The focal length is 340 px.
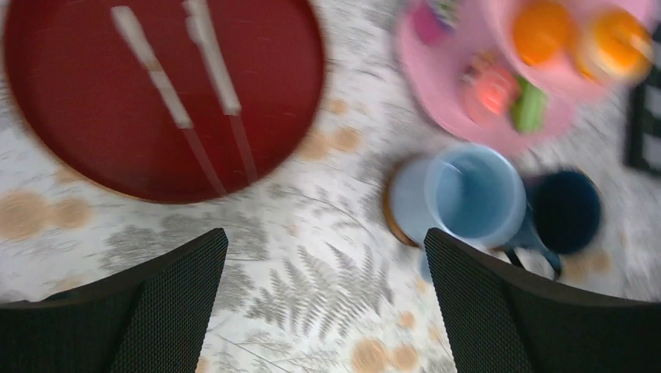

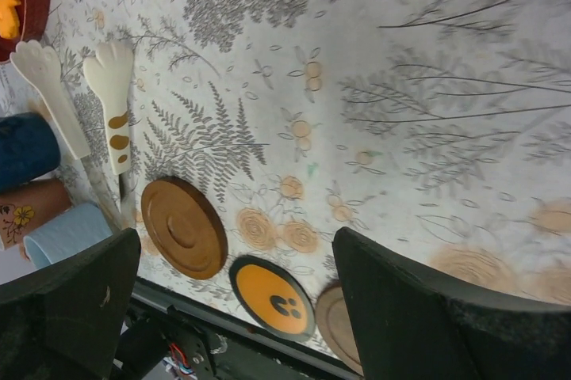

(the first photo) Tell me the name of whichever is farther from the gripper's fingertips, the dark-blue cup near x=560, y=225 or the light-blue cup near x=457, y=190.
dark-blue cup
